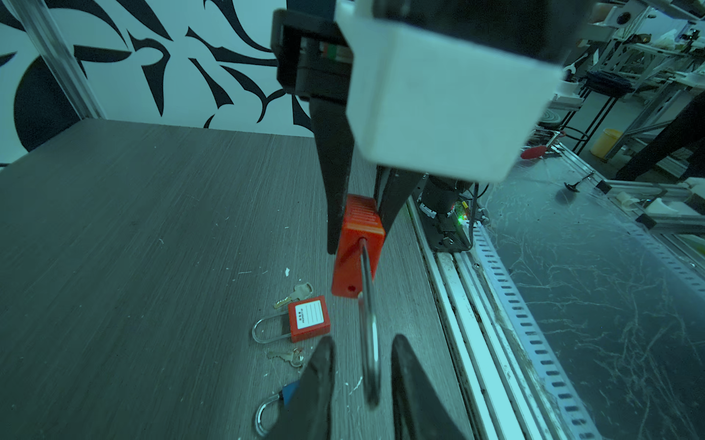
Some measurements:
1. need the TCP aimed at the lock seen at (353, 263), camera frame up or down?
It has to go up to point at the lock seen at (353, 263).
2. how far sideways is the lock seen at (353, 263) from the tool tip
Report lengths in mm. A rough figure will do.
Something like 3 millimeters to the left.
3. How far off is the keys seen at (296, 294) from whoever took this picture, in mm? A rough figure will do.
The keys seen at (296, 294) sits about 329 millimeters away.
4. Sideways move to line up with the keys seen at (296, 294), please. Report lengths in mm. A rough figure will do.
84 millimeters to the left, approximately.
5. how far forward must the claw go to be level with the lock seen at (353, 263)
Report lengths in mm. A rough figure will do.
About 37 millimeters along the axis.
